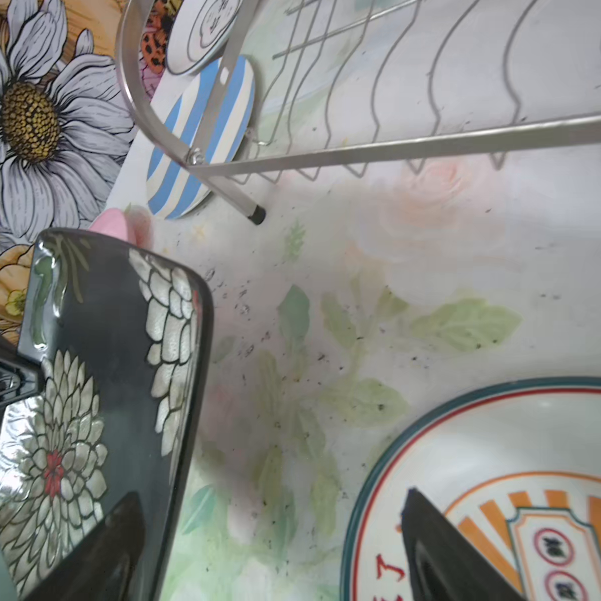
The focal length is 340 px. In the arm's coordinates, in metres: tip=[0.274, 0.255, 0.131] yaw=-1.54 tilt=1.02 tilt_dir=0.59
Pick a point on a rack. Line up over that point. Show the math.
Rack: at (322, 36)
Spot straight below the gripper: (410, 479)
Offset right in the picture ≈ -0.039 m
Offset up in the picture ≈ 0.354 m
Picture right, in the arm's axes = (cos(yaw), sin(yaw)) = (cos(-1.54), sin(-1.54)) = (0.031, -1.000)
Picture up, in the arm's axes = (-sin(yaw), cos(yaw)) = (1.000, 0.031)
Move = offset right · picture right + offset up · picture up = -0.039 · (0.031, -1.000) + 0.354 · (1.000, 0.031) = (0.353, 0.050) m
Target = tip + move = (0.274, 0.255) + (0.353, 0.050) = (0.627, 0.305) m
Distance to move = √(0.353² + 0.050²) = 0.357 m
Lined up before moving (within 0.02 m)? 0.357 ≥ 0.02, so no
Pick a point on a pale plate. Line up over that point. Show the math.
Pale plate: at (596, 481)
Spot straight below the gripper: (410, 479)
Offset right in the picture ≈ 0.071 m
Offset up in the picture ≈ 0.004 m
Picture right, in the arm's axes = (cos(yaw), sin(yaw)) = (cos(-1.54), sin(-1.54)) = (0.031, -1.000)
Picture up, in the arm's axes = (-sin(yaw), cos(yaw)) = (1.000, 0.031)
Move = offset right · picture right + offset up · picture up = 0.071 · (0.031, -1.000) + 0.004 · (1.000, 0.031) = (0.006, -0.071) m
Target = tip + move = (0.274, 0.255) + (0.006, -0.071) = (0.280, 0.184) m
Distance to move = √(0.006² + (-0.071)²) = 0.071 m
Lined up before moving (within 0.02 m)? 0.071 ≥ 0.02, so no
